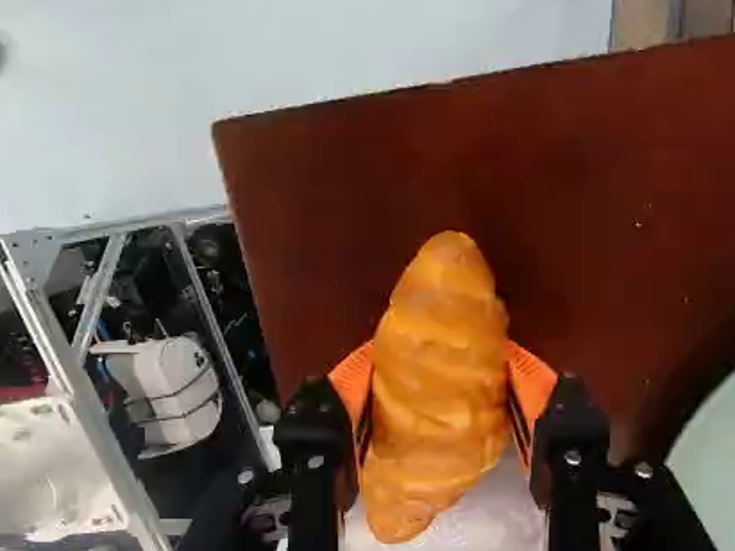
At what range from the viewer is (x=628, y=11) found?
1.183ft

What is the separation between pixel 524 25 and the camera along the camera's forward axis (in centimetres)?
74.7

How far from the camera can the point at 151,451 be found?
0.71 meters

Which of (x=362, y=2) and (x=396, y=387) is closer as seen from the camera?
(x=396, y=387)

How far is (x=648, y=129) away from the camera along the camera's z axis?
0.488 ft

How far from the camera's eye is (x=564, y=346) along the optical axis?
17.7 centimetres

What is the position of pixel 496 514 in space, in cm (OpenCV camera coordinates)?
(6.6, 12.3, 20.7)

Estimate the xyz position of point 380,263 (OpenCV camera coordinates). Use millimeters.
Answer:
(6, -5, 190)

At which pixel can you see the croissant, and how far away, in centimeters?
[439, 383], 15.1 centimeters

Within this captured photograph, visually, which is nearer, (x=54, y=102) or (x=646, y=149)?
(x=646, y=149)

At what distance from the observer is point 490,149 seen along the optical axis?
0.17m

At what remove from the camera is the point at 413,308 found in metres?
0.16

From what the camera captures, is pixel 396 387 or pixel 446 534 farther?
pixel 446 534

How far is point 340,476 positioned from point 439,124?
13.2 cm

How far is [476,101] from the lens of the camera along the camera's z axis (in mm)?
164

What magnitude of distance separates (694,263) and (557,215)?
0.06m

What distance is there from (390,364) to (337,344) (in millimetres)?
52

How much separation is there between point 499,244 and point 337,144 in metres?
0.08
